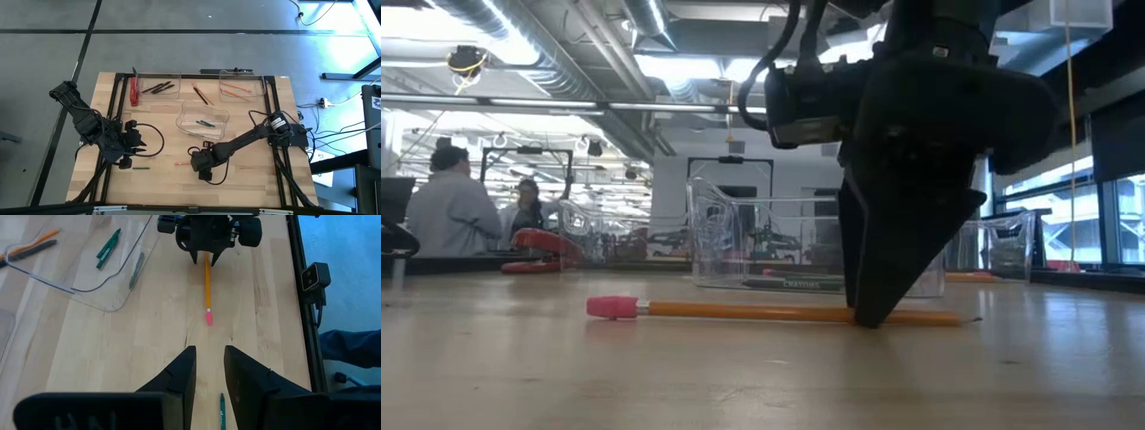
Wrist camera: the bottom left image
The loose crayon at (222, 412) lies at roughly 32.8 centimetres from the camera.
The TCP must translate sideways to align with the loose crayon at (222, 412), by 4.1 centimetres right.
